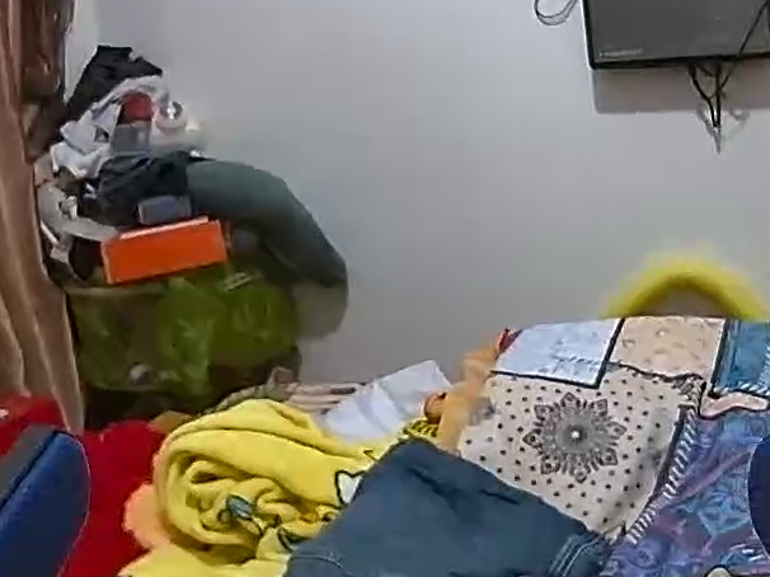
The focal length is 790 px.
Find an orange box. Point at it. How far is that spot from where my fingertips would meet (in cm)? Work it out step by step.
Where the fingertips would meet: at (418, 431), depth ~ 12.9 cm
Orange box: at (186, 244), depth ~ 166.1 cm
Forward = object depth - fingertip depth = 166.1 - 12.9 = 153.2 cm
Right of the fingertips ~ -49.2 cm
Down from the fingertips ~ 2.6 cm
Distance = sqrt(forward**2 + right**2 + down**2) = sqrt(153.2**2 + (-49.2)**2 + 2.6**2) = 160.9 cm
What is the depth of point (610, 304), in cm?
171.8
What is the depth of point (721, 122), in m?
1.531
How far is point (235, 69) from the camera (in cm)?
204.4
